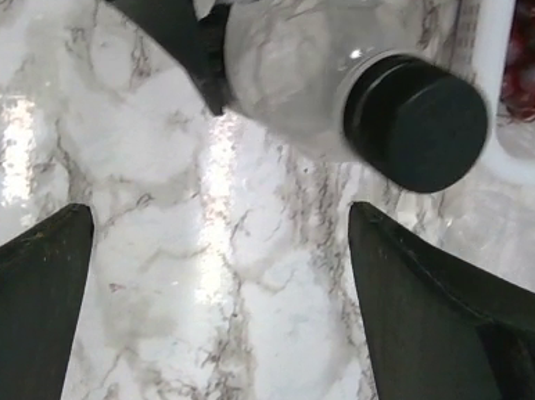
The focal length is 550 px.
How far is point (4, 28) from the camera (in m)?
0.34
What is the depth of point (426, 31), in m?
0.38
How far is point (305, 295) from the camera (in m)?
0.41
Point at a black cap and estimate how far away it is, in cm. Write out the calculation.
Pixel: (417, 122)
Edge pixels: (351, 89), (478, 157)
Size in the image = sqrt((478 - 351)**2 + (157 - 89)**2) = 144 px
Real size ~ 3.3 cm
Depth = focal length * real size / size in the image = 550 * 3.3 / 144 = 12.6 cm
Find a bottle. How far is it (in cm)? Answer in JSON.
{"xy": [325, 69], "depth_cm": 14.9}
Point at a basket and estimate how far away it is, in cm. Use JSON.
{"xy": [531, 154], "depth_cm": 31.0}
